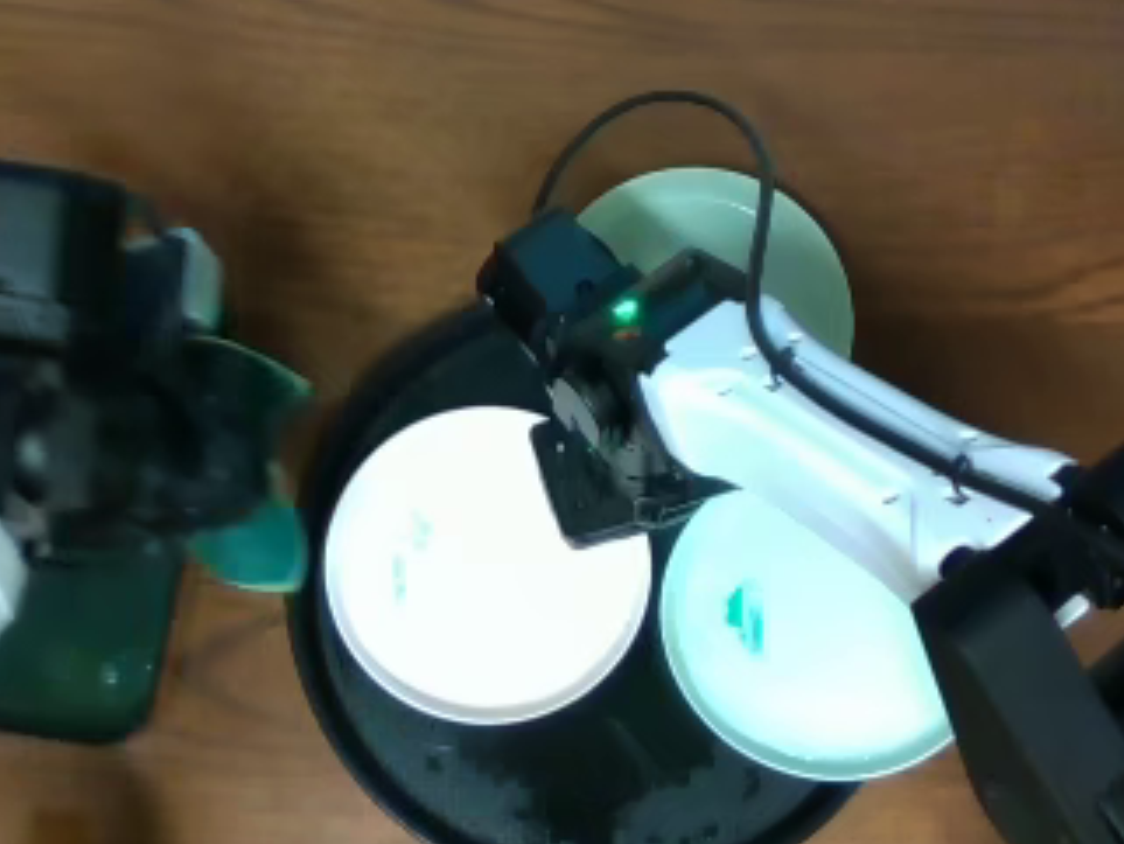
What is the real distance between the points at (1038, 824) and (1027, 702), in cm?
5.6
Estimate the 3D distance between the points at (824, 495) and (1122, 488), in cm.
10.5
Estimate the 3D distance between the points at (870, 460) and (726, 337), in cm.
9.9
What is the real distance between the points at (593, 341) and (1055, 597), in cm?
21.5
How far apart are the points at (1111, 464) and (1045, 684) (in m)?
0.07
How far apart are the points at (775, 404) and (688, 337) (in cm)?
6.0
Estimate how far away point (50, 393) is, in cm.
52.8
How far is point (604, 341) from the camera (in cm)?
65.3
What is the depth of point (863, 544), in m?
0.56
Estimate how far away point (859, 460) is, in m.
0.55
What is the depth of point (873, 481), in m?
0.54
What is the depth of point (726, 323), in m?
0.63
